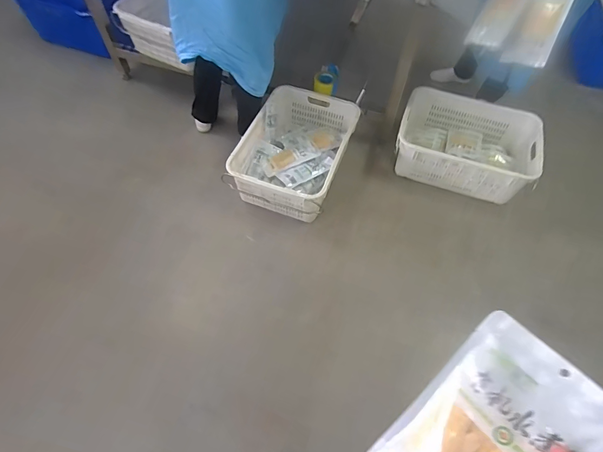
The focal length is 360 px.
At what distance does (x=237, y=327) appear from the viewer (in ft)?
4.169

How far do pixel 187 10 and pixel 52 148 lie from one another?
892mm

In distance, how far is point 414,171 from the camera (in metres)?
1.684

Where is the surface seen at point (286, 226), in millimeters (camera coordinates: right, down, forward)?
(-65, 4, 1541)

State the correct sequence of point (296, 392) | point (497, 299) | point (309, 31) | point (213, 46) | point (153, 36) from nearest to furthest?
point (296, 392) < point (213, 46) < point (497, 299) < point (153, 36) < point (309, 31)

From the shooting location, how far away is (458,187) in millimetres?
1671

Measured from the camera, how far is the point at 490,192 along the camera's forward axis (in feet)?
5.334

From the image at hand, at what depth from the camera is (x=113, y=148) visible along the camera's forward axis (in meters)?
1.679

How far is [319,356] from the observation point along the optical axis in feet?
4.325

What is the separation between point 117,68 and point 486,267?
7.050 feet

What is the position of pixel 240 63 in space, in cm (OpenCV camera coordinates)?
(-23.9, -63.7, 143.1)

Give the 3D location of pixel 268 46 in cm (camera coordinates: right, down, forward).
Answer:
(-13.0, -71.3, 145.2)

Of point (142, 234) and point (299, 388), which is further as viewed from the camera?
point (142, 234)

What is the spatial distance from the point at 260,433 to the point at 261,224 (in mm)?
803

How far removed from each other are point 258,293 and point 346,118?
95.1 centimetres

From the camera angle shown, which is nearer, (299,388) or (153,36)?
(299,388)

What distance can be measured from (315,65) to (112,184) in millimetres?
1398

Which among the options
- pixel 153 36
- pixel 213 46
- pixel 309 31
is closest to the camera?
pixel 213 46

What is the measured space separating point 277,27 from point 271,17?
4.9 cm

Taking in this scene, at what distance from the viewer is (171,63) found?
185.2cm

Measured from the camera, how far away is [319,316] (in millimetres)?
1387

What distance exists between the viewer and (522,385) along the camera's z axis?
37.7 cm

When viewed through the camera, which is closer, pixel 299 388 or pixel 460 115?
pixel 299 388
